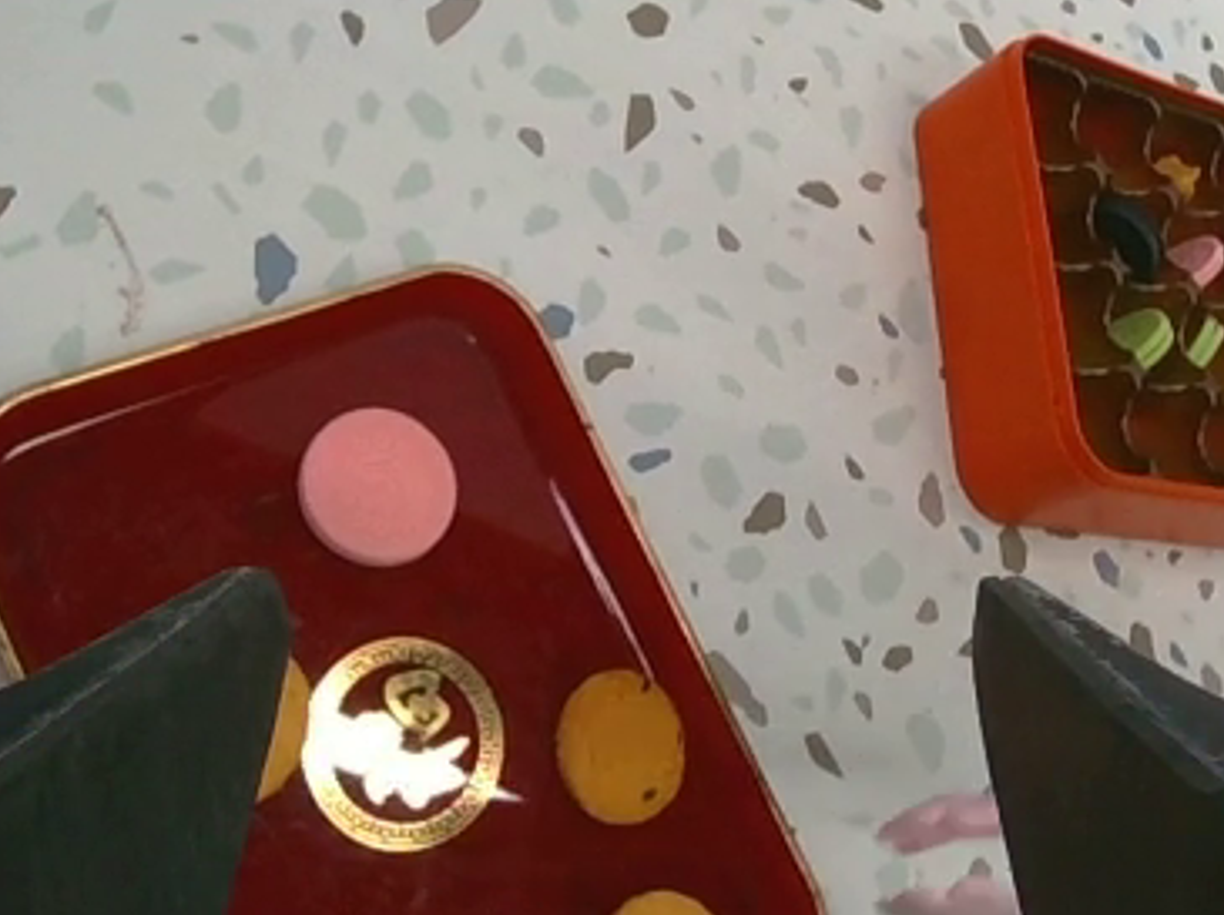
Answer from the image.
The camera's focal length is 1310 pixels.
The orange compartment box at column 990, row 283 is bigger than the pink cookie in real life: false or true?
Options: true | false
true
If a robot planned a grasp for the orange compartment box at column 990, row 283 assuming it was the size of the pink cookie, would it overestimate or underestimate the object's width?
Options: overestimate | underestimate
underestimate
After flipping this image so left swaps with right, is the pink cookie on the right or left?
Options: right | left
right
